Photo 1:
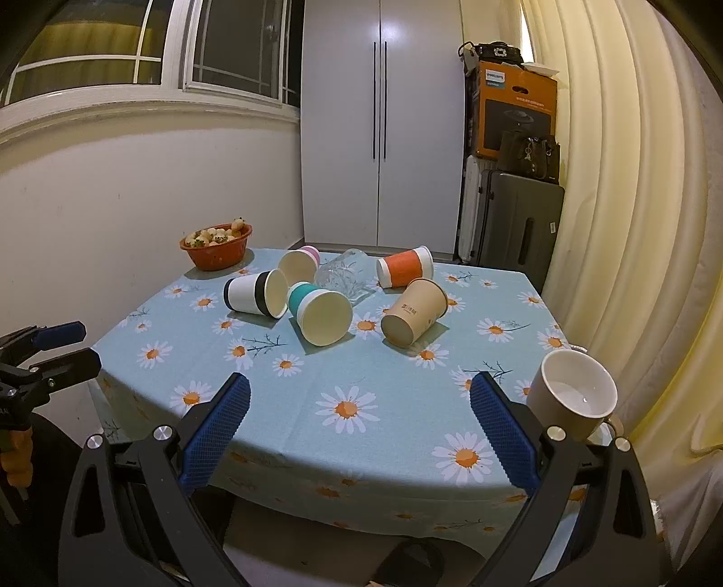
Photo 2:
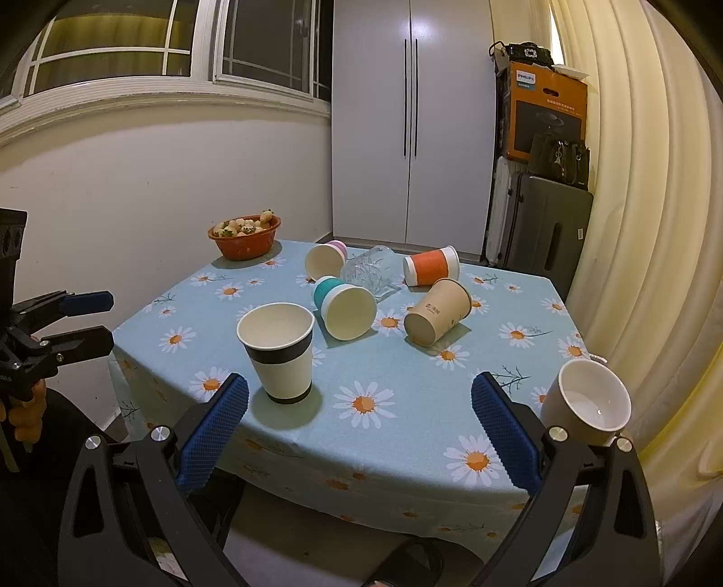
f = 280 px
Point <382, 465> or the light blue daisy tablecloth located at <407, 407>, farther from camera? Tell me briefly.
Probably the light blue daisy tablecloth located at <407, 407>.
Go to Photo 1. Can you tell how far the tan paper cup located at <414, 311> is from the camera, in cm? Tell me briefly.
Roughly 34.9cm.
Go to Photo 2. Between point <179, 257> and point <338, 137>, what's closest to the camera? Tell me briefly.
Should be point <179, 257>.
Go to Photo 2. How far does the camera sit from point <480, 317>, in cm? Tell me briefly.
Somewhere near 42.2cm.
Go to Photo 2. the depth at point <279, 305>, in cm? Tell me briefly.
Maybe 28.5cm.
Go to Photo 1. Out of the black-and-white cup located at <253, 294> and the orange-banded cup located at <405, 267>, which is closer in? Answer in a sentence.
The black-and-white cup is in front.
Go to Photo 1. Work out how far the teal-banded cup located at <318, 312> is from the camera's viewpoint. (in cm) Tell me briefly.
Approximately 34.8cm.
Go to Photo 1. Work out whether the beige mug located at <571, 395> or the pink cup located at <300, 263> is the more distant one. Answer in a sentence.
The pink cup is further.
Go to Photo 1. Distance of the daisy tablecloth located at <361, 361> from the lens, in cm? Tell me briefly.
Around 34.5cm.
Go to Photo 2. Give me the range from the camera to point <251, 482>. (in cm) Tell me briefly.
About 38.1cm from the camera.
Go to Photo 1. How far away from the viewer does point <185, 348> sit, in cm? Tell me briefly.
About 35.0cm from the camera.
